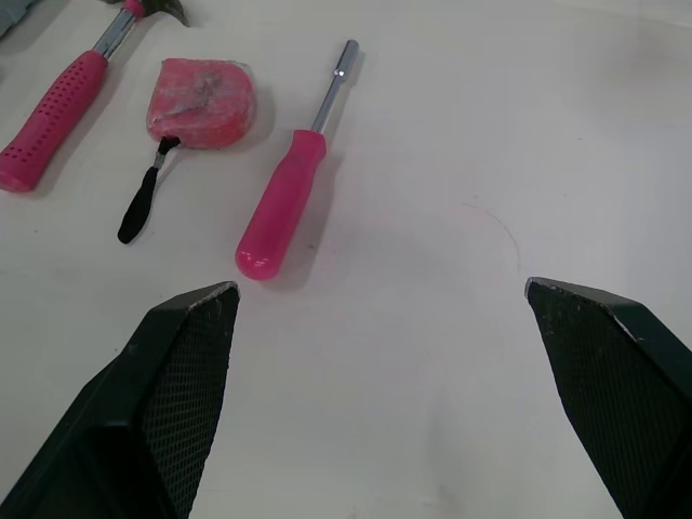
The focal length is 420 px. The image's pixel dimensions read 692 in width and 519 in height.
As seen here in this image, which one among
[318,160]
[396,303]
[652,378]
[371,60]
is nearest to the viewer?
[652,378]

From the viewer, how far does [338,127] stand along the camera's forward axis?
9.55 inches

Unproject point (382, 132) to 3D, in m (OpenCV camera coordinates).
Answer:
(0.019, -0.073, 0.241)

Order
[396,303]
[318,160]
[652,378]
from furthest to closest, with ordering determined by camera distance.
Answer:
1. [318,160]
2. [396,303]
3. [652,378]

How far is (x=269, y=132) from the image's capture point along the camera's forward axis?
24.2 centimetres

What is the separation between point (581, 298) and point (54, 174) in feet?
0.853

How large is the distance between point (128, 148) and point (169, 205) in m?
0.049

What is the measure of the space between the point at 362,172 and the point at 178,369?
0.583 feet

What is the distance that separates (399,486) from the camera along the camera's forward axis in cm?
16.2

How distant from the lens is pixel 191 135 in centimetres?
23.4

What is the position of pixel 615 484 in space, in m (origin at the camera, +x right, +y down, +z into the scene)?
(0.045, 0.038, 0.071)

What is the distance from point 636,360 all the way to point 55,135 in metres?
0.284

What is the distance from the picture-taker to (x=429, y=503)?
0.159 meters

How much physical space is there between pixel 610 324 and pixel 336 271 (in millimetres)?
142

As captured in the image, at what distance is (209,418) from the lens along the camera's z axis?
8.0cm

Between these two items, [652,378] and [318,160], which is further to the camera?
[318,160]

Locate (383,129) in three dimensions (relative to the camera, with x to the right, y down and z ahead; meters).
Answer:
(0.020, -0.075, 0.242)

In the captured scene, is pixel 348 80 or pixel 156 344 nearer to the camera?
pixel 156 344

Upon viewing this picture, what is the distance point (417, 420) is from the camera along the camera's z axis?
0.561 ft

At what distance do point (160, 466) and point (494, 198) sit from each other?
7.97 inches

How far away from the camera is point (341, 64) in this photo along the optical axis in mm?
258

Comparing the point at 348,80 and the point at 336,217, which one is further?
the point at 348,80

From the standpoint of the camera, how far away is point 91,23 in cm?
28.3
